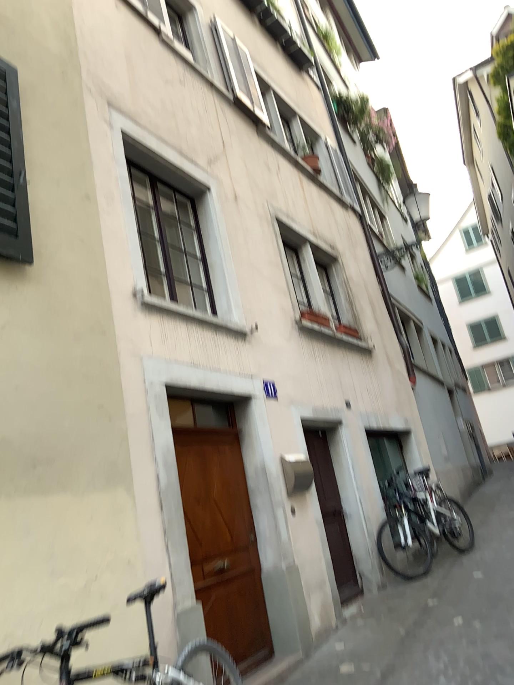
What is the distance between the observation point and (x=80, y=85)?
3982mm

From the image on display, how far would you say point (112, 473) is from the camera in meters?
3.19

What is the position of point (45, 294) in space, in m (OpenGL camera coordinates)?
(-1.17, 0.25, -3.14)

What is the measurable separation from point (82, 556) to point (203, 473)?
1472 mm

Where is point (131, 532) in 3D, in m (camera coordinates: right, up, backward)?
(-0.70, -1.06, -3.17)

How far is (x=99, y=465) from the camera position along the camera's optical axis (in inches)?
123

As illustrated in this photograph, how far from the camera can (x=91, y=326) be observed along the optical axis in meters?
3.42

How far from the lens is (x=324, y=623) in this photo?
4.68 metres

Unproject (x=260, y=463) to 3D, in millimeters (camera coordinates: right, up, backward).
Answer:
(14, -989, -4629)

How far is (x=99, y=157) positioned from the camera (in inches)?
158

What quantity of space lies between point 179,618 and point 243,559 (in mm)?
1158

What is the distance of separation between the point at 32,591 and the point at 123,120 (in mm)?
3488

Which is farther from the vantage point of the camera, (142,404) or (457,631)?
(457,631)

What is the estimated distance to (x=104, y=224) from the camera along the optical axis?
12.5 ft

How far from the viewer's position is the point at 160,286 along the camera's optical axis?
443 cm

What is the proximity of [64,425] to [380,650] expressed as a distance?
282cm

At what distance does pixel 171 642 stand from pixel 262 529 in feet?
4.77

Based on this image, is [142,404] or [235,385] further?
[235,385]

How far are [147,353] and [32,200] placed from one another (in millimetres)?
1158

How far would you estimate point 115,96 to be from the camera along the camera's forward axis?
14.8ft
